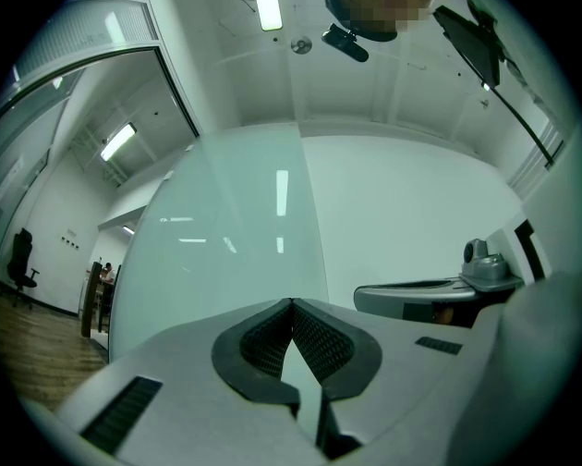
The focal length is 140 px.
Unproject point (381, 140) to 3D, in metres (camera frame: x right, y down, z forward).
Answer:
(0.910, -0.936, 1.107)

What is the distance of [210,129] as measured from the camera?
101.9 cm

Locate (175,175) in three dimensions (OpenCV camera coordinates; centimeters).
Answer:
(-71.6, -35.9, 68.4)

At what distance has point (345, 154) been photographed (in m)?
0.97

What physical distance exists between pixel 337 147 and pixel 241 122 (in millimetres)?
1660

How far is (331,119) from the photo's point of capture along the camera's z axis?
1.80 metres

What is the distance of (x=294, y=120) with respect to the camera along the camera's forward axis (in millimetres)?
1829

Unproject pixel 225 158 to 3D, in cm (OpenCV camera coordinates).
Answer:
(-36.8, -42.1, 69.0)

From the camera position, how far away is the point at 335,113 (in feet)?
6.05

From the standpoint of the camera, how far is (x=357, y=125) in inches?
69.44

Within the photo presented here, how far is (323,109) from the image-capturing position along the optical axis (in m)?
1.78

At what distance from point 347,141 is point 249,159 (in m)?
0.96

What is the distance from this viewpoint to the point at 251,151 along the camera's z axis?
701mm

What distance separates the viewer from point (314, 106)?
1.73m

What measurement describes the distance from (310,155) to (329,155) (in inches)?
5.64

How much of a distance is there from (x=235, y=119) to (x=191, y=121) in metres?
0.98
